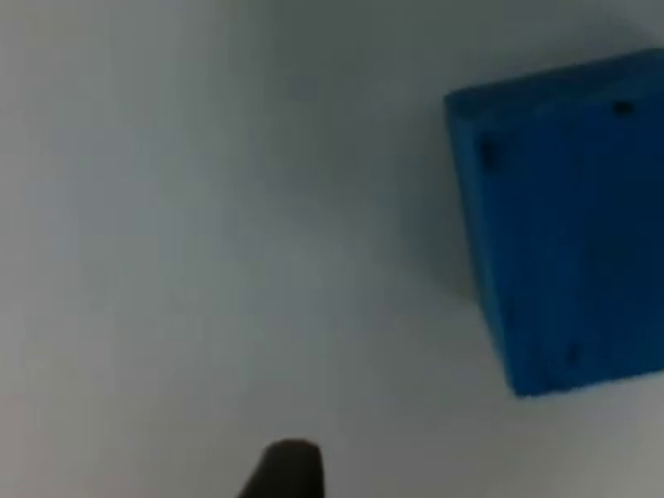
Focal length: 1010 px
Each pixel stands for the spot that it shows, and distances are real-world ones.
Tell me the distance between pixel (268, 480) and pixel (268, 438).
The distance is about 129 mm.
Which object has the greater depth, pixel (606, 97) or pixel (327, 283)?
Looks like pixel (327, 283).
Kindly provide the distance between pixel (79, 495) and pixel (599, 24).
Just about 157 mm.
distance from camera to pixel (79, 495)?
About 239 mm.
distance camera pixel (268, 438)
Roughly 235 mm.
If I'm looking through this camera, how far away is pixel (599, 24)?
Pixel (599, 24) sits about 212 mm away.
What's the range from the camera to pixel (268, 480)?
Its depth is about 107 mm.
